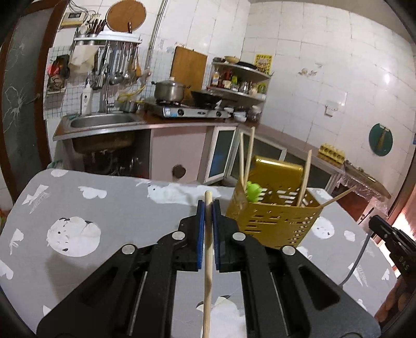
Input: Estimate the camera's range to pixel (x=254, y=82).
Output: 180.7 centimetres.
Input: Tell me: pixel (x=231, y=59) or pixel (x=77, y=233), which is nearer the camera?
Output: Pixel (x=77, y=233).
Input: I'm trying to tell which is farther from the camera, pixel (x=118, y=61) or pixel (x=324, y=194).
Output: Pixel (x=118, y=61).
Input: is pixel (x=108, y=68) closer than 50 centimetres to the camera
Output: No.
